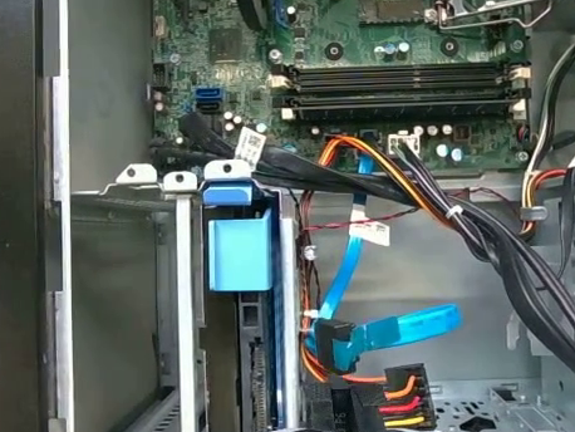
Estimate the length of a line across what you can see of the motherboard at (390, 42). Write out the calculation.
Physical size ≈ 24.3 cm
Edge pixels: (153, 42), (526, 42)
Size in pixels = 526 − 153 = 373 px
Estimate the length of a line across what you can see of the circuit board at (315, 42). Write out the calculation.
Physical size ≈ 24.2 cm
Edge pixels: (155, 42), (526, 42)
Size in pixels = 526 − 155 = 371 px
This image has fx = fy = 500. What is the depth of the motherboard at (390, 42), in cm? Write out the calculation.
Distance from the camera = focal length × physical size / size in pixels = 500 × 24.3 / 373 = 32.6 cm
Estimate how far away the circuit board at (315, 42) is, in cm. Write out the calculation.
Distance from the camera = focal length × physical size / size in pixels = 500 × 24.2 / 371 = 32.6 cm
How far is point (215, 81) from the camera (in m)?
0.33
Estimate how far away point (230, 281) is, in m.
0.18
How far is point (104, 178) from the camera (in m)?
0.24
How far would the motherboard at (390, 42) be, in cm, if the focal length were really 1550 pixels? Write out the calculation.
Distance from the camera = focal length × physical size / size in pixels = 1550 × 24.3 / 373 = 101.0 cm
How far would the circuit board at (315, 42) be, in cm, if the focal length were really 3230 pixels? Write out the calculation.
Distance from the camera = focal length × physical size / size in pixels = 3230 × 24.2 / 371 = 210.7 cm
